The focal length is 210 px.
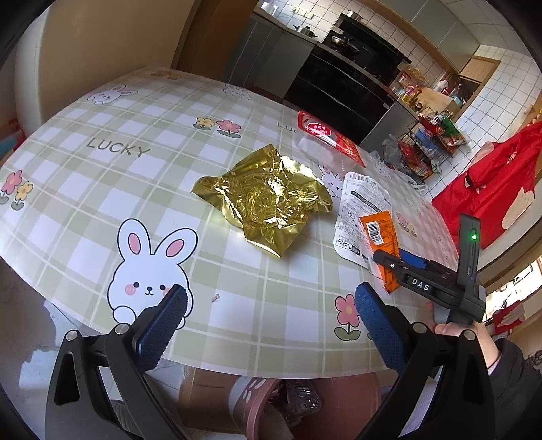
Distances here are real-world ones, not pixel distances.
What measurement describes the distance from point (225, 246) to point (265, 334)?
0.085 metres

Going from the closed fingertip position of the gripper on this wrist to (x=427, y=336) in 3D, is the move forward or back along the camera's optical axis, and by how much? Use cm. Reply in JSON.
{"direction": "back", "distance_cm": 7.5}

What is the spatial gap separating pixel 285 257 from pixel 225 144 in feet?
0.592

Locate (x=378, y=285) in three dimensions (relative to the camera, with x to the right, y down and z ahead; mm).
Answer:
(146, 81, 245)

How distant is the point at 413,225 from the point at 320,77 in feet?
5.781

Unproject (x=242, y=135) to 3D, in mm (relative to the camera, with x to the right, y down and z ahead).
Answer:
(-44, -142, 307)

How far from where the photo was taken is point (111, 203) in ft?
0.508

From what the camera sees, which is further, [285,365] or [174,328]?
[285,365]

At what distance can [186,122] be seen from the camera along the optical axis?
0.270 m

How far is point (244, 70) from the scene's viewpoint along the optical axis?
123.2 centimetres

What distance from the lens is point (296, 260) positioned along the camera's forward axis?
21.2cm

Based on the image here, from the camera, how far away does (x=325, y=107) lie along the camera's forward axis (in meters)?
1.747

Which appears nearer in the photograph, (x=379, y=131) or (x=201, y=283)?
(x=201, y=283)

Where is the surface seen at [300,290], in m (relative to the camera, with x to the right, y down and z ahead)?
(0.030, 0.063, 0.193)

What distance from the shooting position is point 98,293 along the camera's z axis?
11.1cm

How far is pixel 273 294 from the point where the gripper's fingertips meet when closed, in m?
0.056

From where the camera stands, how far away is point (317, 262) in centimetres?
22.3

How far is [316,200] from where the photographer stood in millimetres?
236

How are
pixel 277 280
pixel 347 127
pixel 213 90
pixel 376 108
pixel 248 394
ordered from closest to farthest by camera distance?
pixel 277 280 → pixel 248 394 → pixel 213 90 → pixel 376 108 → pixel 347 127

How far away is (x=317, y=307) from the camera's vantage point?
0.189 meters

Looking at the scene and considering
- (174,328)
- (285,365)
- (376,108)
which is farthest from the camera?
(376,108)

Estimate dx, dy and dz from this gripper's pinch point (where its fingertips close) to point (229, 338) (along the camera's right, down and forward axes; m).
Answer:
(-0.030, 0.052, 0.010)

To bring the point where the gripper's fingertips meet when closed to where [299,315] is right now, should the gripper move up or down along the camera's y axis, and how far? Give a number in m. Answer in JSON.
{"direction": "down", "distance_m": 0.048}

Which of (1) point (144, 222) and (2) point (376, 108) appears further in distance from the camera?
(2) point (376, 108)

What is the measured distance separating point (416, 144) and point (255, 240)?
5.685 ft

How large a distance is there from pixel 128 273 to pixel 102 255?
0.030 metres

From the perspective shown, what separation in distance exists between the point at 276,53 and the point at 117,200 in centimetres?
202.5
